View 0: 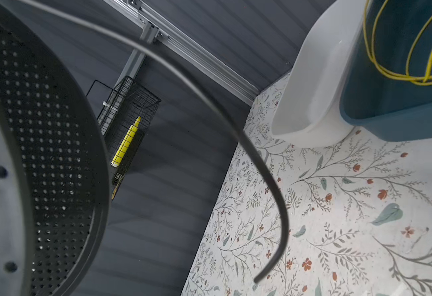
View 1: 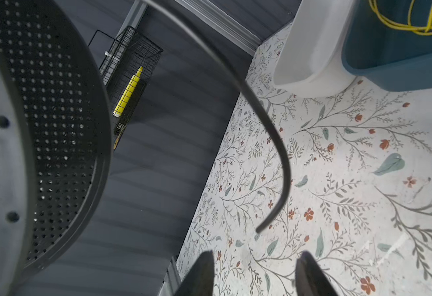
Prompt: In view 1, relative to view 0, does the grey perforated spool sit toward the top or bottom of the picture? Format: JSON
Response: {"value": "top"}

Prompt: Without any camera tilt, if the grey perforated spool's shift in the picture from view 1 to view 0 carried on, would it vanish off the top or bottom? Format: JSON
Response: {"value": "bottom"}

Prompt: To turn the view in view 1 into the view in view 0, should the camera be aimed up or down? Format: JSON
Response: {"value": "up"}

